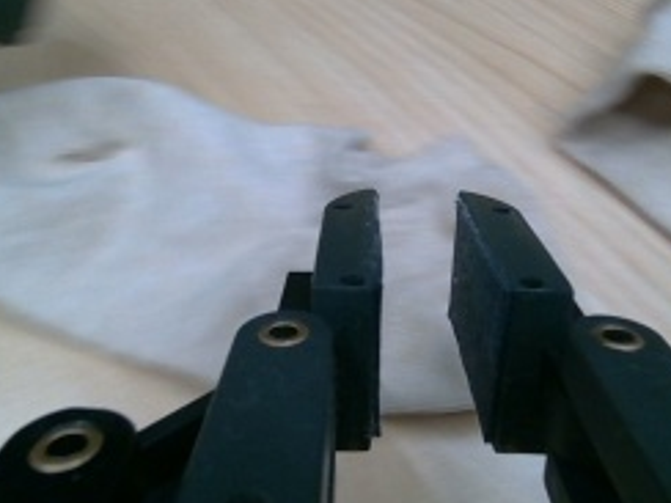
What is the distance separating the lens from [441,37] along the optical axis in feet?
0.70

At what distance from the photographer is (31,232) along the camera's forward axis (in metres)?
0.16

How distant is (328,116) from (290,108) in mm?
13

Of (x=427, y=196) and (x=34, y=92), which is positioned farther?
(x=34, y=92)

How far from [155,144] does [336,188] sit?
55mm

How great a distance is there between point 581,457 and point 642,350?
0.048ft

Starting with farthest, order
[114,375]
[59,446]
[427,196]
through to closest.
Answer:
[427,196], [114,375], [59,446]

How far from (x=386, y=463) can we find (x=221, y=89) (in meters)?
0.13

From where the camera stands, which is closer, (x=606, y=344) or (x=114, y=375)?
(x=606, y=344)

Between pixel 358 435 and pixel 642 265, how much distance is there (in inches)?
4.37

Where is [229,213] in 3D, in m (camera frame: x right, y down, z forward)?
(-0.029, -0.011, 0.165)

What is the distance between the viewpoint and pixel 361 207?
0.325 ft

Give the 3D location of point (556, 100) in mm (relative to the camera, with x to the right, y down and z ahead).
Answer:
(74, -50, 193)

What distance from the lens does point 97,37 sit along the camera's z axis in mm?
218

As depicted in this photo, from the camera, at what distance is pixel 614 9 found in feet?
0.72

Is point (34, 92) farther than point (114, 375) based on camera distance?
Yes

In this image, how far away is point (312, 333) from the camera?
2.85 inches

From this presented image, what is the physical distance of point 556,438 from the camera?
0.250 ft

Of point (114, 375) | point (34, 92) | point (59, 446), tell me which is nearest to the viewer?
point (59, 446)

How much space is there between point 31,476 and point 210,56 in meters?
0.18

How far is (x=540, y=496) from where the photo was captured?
0.12 metres

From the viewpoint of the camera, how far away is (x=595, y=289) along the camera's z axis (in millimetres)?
152

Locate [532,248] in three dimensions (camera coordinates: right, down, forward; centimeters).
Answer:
(2.8, 0.0, 8.4)
